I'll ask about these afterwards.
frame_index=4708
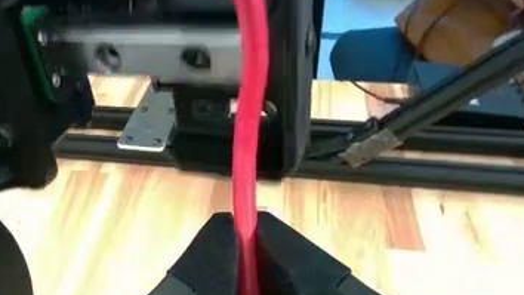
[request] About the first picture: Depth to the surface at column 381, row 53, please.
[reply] I'd say 48.7 in.
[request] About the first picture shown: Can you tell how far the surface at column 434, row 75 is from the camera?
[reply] 22.4 in from the camera.
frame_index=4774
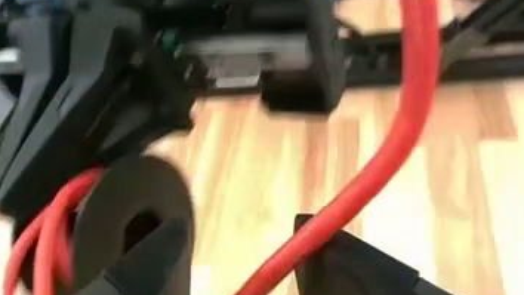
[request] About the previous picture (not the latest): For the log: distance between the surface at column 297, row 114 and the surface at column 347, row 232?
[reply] About 13.4 in apart.
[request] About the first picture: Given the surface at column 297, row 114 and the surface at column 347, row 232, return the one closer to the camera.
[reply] The nearer one is the surface at column 297, row 114.
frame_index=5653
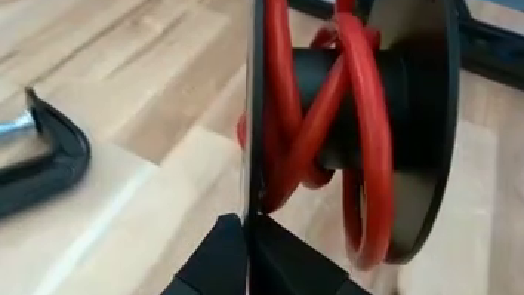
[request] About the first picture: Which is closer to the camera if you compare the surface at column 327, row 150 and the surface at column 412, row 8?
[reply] The surface at column 327, row 150 is the nearer one.
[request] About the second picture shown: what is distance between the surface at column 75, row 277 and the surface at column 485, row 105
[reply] It comes to 17.2 in.
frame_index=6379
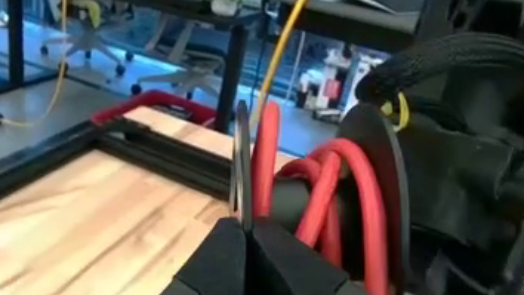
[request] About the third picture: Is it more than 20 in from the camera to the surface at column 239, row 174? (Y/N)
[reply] N
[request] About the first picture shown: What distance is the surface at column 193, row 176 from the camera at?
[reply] It's 18.7 in away.
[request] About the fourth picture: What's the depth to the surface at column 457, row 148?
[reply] Depth: 6.6 in.
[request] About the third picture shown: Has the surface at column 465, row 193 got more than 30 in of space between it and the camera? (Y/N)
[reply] N
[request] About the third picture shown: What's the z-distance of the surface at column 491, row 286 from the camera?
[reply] Somewhere near 12.4 in.
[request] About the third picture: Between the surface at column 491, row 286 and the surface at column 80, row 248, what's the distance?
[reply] I'd say 9.9 in.
